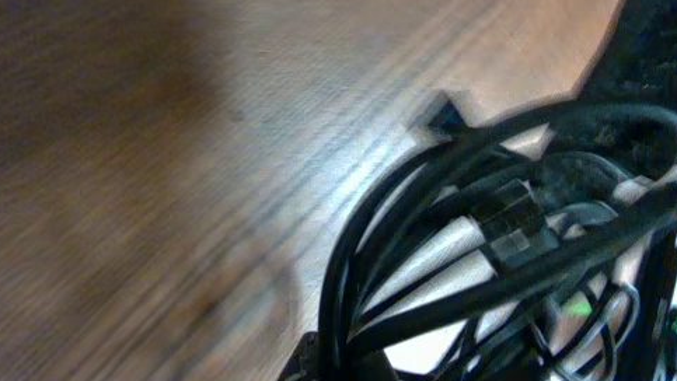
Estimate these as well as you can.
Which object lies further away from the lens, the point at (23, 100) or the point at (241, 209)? point at (241, 209)
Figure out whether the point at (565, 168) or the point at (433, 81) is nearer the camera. point at (565, 168)
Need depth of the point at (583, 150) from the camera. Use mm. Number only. 108
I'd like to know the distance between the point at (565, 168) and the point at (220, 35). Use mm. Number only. 119
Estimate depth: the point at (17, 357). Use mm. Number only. 119
